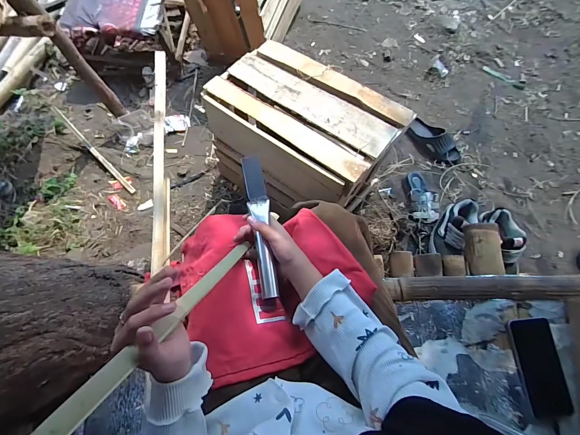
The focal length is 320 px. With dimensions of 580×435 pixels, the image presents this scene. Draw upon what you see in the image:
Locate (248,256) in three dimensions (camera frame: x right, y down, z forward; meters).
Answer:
(-0.075, 0.070, 0.571)

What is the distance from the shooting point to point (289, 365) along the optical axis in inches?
19.94

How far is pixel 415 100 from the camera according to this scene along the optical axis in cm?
147.7

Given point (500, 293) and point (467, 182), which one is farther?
point (467, 182)

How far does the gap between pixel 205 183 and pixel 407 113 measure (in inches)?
30.20

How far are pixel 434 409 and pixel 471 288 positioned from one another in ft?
1.137

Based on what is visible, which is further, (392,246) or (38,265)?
(392,246)

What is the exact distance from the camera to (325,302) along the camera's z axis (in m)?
0.495

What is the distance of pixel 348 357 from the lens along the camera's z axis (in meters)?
0.448

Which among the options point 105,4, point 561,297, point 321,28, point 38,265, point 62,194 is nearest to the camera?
point 38,265

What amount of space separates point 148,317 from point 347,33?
1.706m

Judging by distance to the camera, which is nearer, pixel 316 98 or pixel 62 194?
pixel 316 98

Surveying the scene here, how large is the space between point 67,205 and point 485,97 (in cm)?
175.5

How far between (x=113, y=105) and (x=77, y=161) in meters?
0.258

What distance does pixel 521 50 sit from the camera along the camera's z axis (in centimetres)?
159.4

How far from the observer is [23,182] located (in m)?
1.184

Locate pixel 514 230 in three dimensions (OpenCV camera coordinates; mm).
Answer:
(771, 46, 1152)

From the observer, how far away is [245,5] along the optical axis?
123.8cm

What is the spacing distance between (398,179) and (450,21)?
94.8 centimetres

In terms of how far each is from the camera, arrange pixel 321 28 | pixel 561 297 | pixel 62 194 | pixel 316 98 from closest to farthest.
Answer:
1. pixel 561 297
2. pixel 316 98
3. pixel 62 194
4. pixel 321 28

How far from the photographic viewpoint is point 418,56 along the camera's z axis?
1.548 meters

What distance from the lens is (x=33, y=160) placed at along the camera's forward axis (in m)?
1.213

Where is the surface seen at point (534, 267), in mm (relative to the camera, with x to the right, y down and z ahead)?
(853, 177, 1174)
